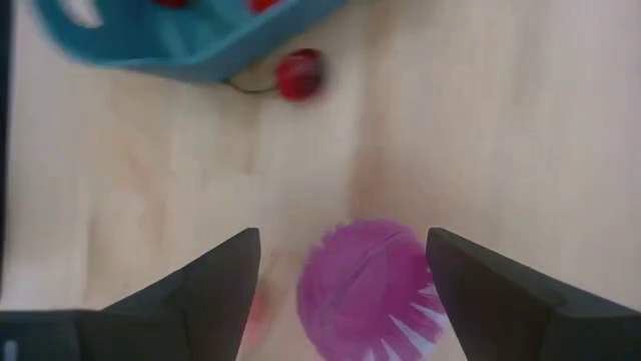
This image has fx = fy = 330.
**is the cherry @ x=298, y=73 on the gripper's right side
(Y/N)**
N

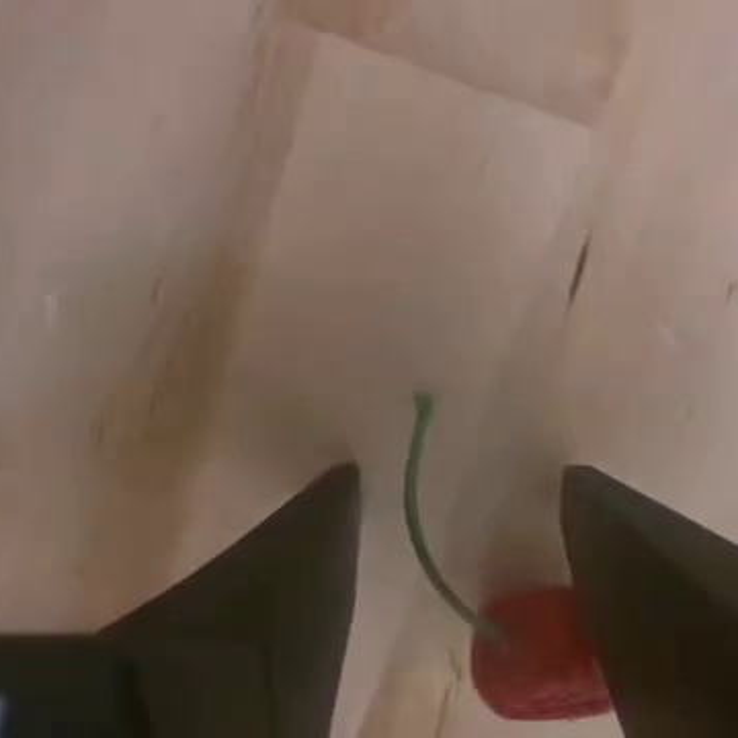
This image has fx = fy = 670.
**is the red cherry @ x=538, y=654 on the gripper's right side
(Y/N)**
Y

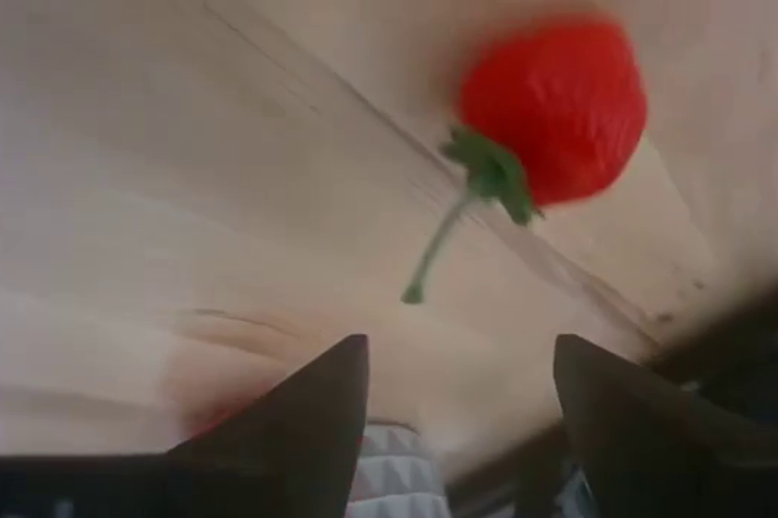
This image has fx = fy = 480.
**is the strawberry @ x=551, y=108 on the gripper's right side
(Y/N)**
Y

